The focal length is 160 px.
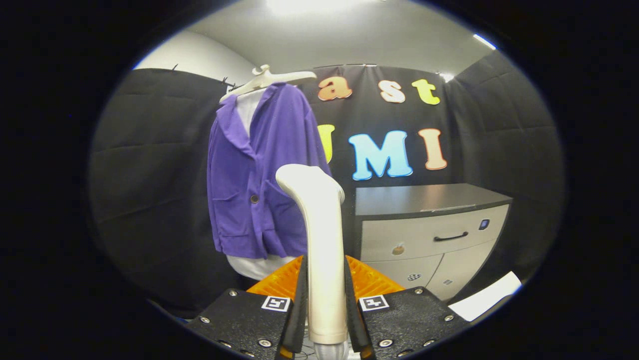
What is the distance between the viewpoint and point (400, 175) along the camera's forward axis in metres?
0.861

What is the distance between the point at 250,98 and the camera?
0.408m

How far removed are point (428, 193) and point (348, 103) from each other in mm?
772

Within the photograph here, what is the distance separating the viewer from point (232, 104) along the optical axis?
40.2cm

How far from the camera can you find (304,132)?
40.4 cm

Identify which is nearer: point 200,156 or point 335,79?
point 200,156

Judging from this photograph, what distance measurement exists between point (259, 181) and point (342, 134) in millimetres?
679

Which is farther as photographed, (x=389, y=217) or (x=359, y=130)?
(x=359, y=130)

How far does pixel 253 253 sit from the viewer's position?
39.3cm

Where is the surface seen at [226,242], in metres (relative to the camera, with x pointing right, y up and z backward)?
(-0.301, -0.197, -0.410)

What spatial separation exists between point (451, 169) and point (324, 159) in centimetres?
86.2

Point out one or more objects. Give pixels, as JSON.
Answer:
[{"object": "hanger", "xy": [269, 80]}, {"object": "garment steamer", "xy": [322, 240]}]

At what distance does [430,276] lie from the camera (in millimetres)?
348

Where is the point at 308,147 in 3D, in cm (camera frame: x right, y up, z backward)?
(-4.4, 11.5, -41.2)

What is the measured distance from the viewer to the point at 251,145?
402 millimetres

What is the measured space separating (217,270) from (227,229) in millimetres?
750

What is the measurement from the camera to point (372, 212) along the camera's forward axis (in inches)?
14.49

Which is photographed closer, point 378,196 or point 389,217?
point 389,217
